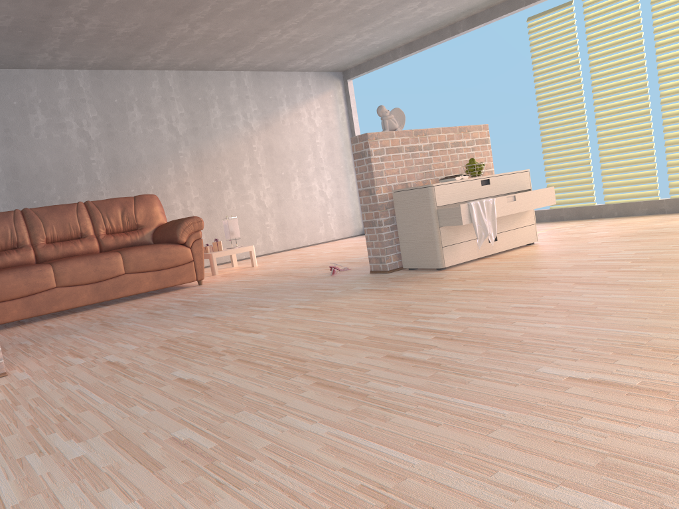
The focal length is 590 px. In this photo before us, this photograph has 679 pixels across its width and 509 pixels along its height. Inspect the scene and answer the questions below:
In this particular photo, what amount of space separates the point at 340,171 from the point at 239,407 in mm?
7112

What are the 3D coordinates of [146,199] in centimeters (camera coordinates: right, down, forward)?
(-199, -57, 606)

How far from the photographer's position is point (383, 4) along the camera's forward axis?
5.96 meters

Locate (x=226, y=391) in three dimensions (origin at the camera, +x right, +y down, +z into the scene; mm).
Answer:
(-404, 486, 2093)

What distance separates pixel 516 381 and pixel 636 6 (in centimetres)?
510

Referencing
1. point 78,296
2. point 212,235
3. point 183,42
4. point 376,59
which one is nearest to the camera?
point 78,296

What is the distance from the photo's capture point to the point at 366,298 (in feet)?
11.5

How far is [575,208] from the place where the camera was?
6268 mm

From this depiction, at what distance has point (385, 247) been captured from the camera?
4.42 metres

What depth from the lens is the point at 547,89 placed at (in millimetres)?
6308

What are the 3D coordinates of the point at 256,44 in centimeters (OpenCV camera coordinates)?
(-94, -238, 665)

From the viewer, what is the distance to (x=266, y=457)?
148 centimetres

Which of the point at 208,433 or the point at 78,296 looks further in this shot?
the point at 78,296

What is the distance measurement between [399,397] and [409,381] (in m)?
0.13

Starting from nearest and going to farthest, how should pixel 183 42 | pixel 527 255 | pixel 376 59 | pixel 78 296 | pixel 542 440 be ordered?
pixel 542 440 → pixel 527 255 → pixel 78 296 → pixel 183 42 → pixel 376 59

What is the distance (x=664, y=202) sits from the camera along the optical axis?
555 centimetres

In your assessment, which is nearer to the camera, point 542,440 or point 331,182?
point 542,440

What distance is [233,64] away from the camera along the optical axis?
7377 mm

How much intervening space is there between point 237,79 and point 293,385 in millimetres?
6480

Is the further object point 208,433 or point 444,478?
point 208,433

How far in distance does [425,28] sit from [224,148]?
9.57ft

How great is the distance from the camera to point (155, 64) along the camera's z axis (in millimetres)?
6833

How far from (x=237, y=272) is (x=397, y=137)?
8.42 ft
